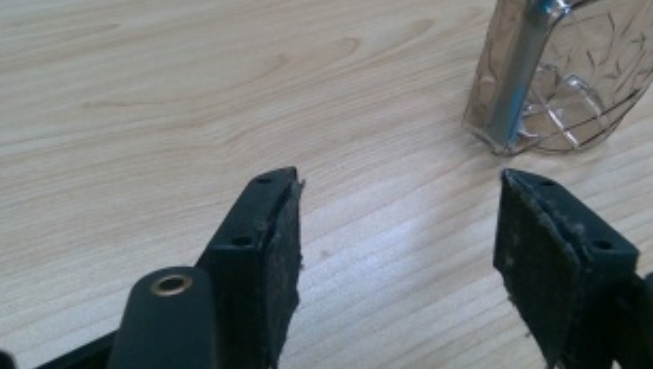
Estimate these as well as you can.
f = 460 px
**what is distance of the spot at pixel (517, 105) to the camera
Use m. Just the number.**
0.174

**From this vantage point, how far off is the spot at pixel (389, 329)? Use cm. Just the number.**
16.0

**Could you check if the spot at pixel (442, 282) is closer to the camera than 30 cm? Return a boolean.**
True

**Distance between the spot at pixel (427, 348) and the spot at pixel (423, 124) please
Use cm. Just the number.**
10.6

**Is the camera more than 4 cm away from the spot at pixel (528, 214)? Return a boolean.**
True

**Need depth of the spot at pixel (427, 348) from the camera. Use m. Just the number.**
0.156

